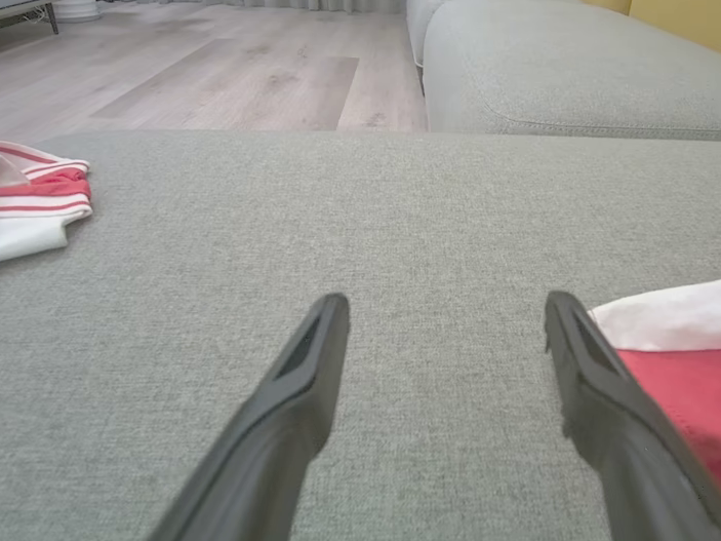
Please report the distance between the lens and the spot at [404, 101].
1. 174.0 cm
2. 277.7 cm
1. 174.0 cm
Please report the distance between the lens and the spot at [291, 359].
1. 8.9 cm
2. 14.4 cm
1. 8.9 cm
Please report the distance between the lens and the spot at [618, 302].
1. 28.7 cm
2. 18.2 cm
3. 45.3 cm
2. 18.2 cm
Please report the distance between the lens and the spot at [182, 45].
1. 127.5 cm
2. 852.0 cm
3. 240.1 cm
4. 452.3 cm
3. 240.1 cm
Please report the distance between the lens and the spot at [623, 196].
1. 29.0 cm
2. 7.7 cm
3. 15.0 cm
1. 29.0 cm
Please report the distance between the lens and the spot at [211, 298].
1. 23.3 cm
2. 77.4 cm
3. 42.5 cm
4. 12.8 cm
1. 23.3 cm
